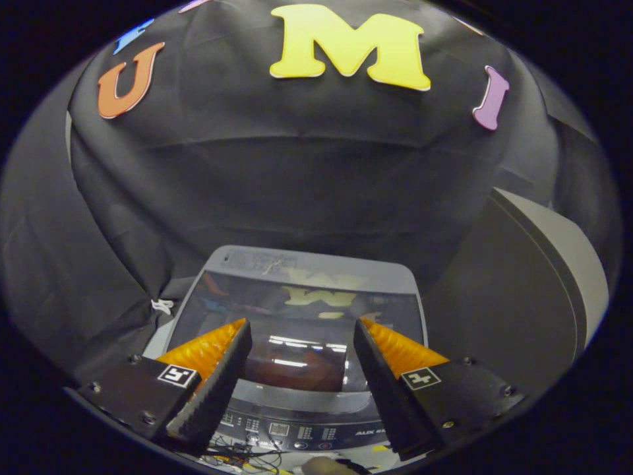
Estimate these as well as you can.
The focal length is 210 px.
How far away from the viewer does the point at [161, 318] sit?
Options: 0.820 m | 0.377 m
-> 0.820 m
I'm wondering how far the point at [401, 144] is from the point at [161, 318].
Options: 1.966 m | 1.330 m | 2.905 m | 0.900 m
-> 1.330 m
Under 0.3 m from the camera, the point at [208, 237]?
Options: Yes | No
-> No
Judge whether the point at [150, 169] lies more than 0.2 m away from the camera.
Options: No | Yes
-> Yes
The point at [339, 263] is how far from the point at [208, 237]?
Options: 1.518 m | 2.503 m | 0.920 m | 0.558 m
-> 0.558 m
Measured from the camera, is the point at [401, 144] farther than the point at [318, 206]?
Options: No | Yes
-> No
